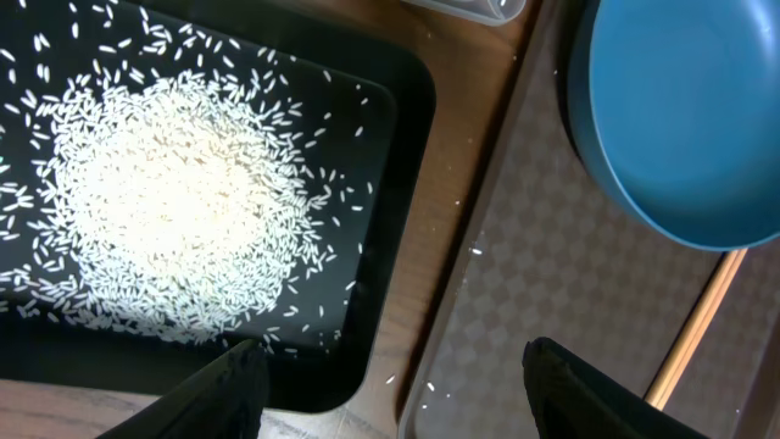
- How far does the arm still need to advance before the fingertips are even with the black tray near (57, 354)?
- 7.4 centimetres
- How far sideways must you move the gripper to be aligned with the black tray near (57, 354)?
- left by 16.6 centimetres
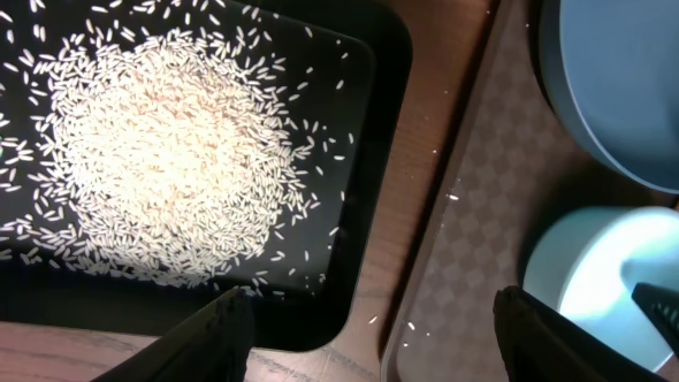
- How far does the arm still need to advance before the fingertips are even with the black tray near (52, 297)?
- 7.5 centimetres
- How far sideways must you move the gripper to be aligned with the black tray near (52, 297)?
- left by 16.7 centimetres
